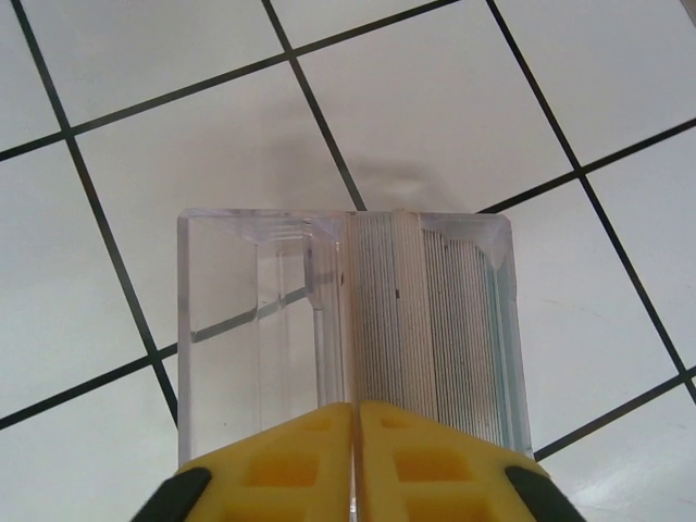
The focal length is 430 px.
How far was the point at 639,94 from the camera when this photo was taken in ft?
0.67

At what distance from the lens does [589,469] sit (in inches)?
6.93

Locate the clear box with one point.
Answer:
(251, 315)

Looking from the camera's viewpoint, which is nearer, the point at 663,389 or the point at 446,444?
the point at 446,444

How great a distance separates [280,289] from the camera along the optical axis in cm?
15.2

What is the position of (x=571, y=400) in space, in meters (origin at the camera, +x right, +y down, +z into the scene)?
(0.094, 0.057, 0.180)

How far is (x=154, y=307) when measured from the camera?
0.17 m

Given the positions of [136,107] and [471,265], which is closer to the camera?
[471,265]

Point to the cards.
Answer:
(435, 327)

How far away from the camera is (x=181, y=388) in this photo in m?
0.17

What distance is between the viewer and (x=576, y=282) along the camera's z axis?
18.8 centimetres

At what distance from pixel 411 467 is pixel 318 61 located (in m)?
0.18

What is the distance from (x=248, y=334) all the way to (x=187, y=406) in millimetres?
39

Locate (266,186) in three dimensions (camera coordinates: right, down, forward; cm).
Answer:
(-3.4, -3.3, 18.1)

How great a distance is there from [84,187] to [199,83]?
0.07 metres

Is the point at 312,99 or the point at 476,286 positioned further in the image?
the point at 312,99

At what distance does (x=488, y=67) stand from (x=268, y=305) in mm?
150

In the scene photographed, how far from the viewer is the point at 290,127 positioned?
0.611 feet

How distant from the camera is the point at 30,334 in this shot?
16.4 centimetres
